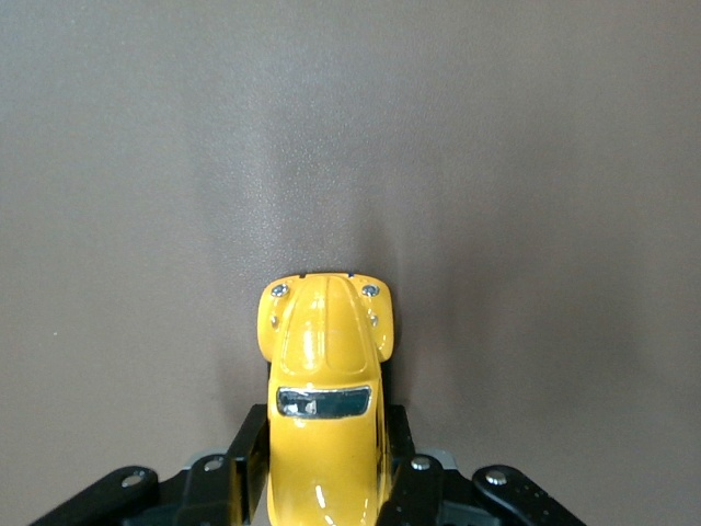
Query: Order point [540, 492] and the car at [326, 351] by distance to the camera: which is closest?
[A] the car at [326, 351]
[B] point [540, 492]
Result: [B] point [540, 492]
Query: I want to know how far point [98, 76] is from the camera.
[A] 15 cm
[B] 4 cm
[C] 2 cm
[D] 8 cm
Result: [A] 15 cm
Query: Find the real distance, not the image one, between the car at [326, 351] and point [540, 492].
[A] 7 cm
[B] 3 cm
[C] 2 cm
[D] 4 cm
Result: [A] 7 cm
Query: Now find how far point [45, 282] is from point [215, 330].
[A] 7 cm
[B] 13 cm
[C] 25 cm
Result: [A] 7 cm
Query: Does point [215, 330] sit beyond the 7 cm mark from the camera?
[A] Yes
[B] No
Result: [A] Yes
